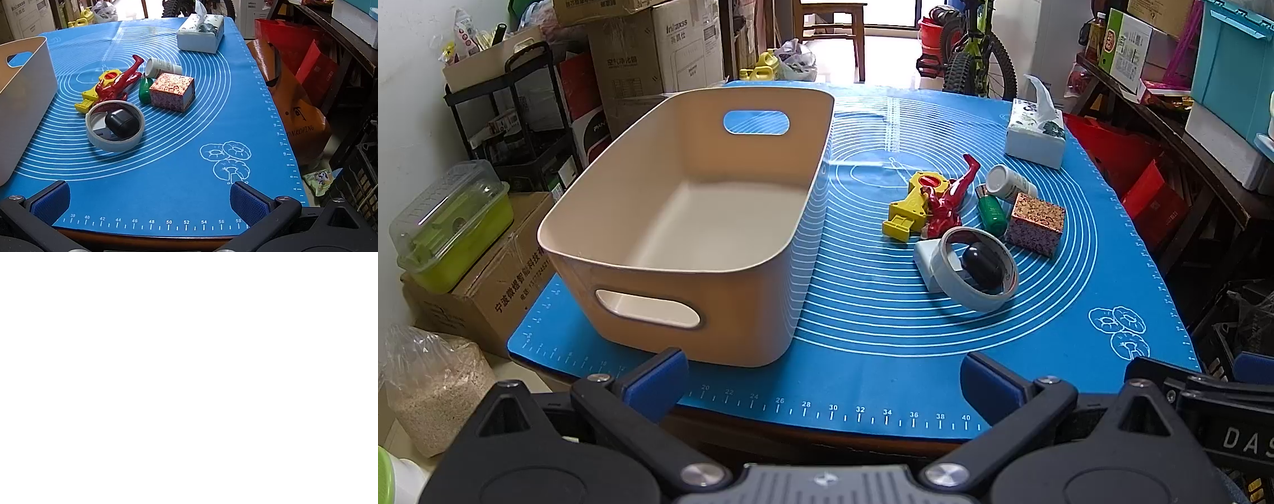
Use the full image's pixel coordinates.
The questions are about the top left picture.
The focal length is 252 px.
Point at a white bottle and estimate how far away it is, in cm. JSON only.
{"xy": [162, 67], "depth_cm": 42.9}
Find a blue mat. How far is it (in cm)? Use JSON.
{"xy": [172, 158], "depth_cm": 33.2}
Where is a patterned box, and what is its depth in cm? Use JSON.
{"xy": [173, 92], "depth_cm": 38.1}
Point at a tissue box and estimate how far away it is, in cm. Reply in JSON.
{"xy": [201, 33], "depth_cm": 51.3}
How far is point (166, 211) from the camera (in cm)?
27.6
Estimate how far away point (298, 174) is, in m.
0.285
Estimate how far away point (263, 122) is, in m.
0.363
